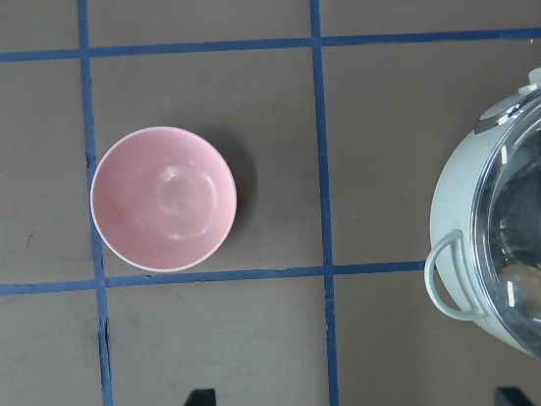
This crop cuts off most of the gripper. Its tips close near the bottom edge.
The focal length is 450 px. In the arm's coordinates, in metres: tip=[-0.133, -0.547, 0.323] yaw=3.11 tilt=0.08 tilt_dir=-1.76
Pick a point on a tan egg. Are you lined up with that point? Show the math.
Tan egg: pixel (531, 288)
Spot straight below the gripper: (325, 281)
Error right in the picture ≈ 0.187 m
Error up in the picture ≈ -0.001 m
Picture right, in the arm's axes = (cos(yaw), sin(yaw)) = (cos(3.11), sin(3.11)) = (-1.000, 0.032)
Picture up, in the arm's axes = (-sin(yaw), cos(yaw)) = (-0.032, -1.000)
Move = error right · picture right + error up · picture up = 0.187 · (-1.000, 0.032) + (-0.001) · (-0.032, -1.000) = (-0.187, 0.007) m
Target = tip + move = (-0.133, -0.547) + (-0.187, 0.007) = (-0.320, -0.540) m
Length of the move = √((-0.187)² + 0.007²) = 0.187 m
Lined up (within 0.02 m)? 0.187 ≥ 0.02, so no
